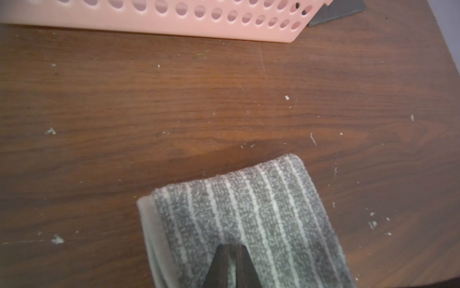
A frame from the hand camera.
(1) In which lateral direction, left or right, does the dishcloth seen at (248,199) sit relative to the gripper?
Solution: right
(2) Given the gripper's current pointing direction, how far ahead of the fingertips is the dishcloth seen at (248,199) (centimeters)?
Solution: 1.8
